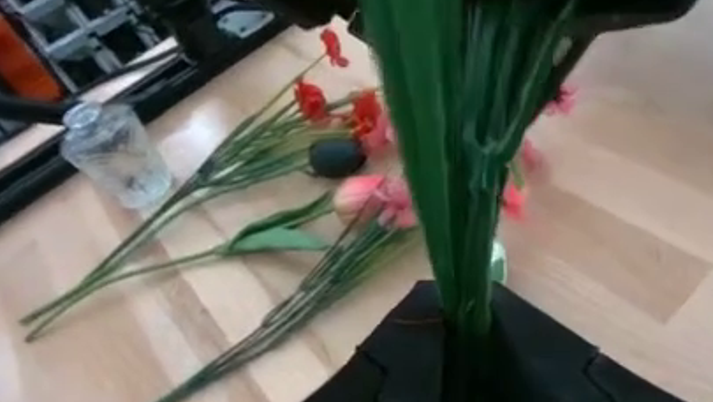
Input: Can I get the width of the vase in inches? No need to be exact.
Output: 3
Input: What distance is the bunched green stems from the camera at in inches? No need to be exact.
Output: 3
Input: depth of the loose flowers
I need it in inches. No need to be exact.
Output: 18
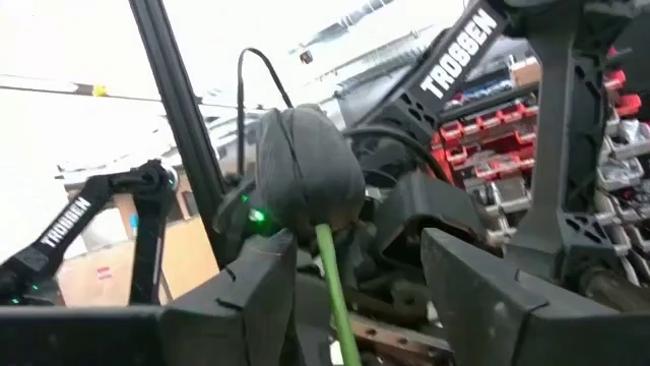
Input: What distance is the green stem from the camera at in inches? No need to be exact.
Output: 4
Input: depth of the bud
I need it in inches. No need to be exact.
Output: 4
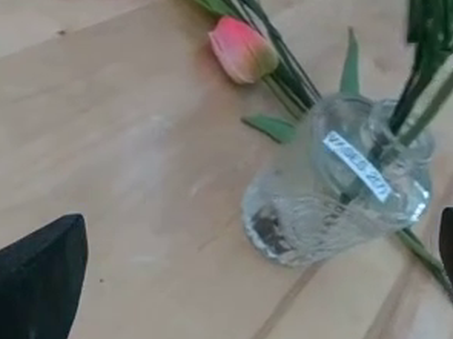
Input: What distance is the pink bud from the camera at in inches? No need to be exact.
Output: 12
